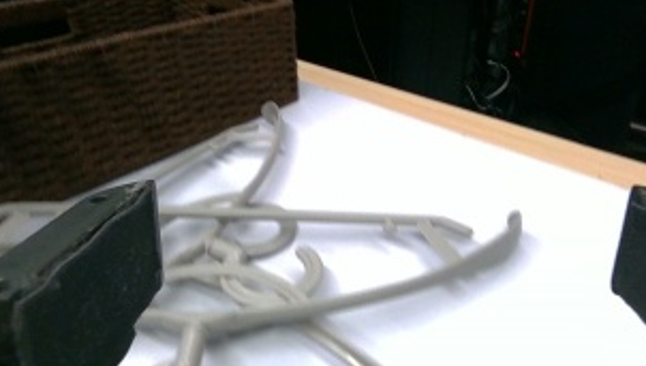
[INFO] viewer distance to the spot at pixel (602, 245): 0.331 meters
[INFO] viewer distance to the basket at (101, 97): 0.397 meters
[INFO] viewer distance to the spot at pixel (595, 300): 0.291 meters
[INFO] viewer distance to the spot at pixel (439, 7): 1.408 meters
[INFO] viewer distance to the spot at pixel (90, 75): 0.383 meters
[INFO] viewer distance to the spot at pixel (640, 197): 0.080 meters
